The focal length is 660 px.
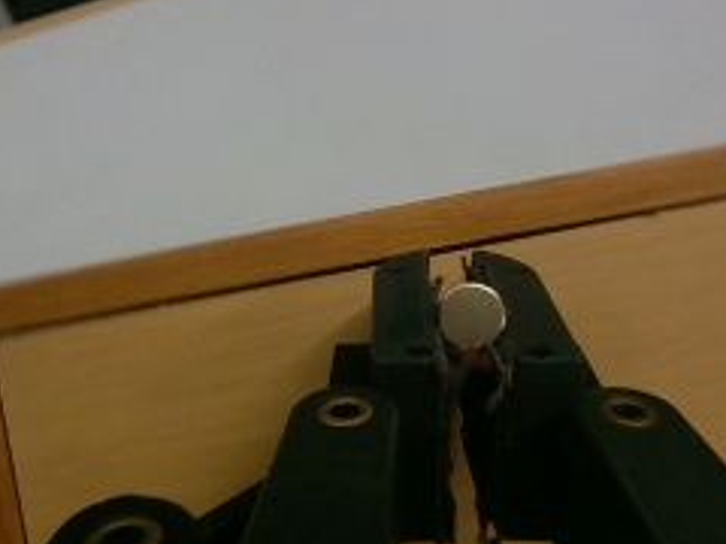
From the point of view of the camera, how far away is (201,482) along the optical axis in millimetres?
109

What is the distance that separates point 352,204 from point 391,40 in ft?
0.448

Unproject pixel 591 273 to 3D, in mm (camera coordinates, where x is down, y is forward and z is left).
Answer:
(0, 111, -39)

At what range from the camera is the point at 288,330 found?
0.362 ft

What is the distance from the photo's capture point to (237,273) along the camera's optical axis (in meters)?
0.113

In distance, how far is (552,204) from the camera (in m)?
0.113

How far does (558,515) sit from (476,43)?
12.99 inches

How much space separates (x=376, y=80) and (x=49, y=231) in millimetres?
172

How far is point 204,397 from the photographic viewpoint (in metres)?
0.109

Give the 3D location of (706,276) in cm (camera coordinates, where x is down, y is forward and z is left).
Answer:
(0.1, 10.8, -5.8)

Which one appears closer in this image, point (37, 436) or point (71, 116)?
point (37, 436)

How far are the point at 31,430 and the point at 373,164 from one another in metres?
0.207

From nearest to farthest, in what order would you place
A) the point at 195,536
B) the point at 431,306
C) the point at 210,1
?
the point at 195,536 < the point at 431,306 < the point at 210,1

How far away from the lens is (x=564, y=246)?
0.368ft

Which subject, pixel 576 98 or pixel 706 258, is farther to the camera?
pixel 576 98

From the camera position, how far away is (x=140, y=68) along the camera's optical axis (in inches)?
13.97

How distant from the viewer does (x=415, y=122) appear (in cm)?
31.4

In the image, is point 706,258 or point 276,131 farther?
point 276,131

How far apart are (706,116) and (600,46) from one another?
0.250 ft

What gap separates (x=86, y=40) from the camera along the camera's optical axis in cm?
37.6

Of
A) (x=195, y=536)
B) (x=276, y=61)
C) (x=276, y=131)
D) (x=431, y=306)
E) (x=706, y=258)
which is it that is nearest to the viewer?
(x=195, y=536)

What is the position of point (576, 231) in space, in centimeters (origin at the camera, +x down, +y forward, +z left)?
(-0.7, 11.2, -3.7)
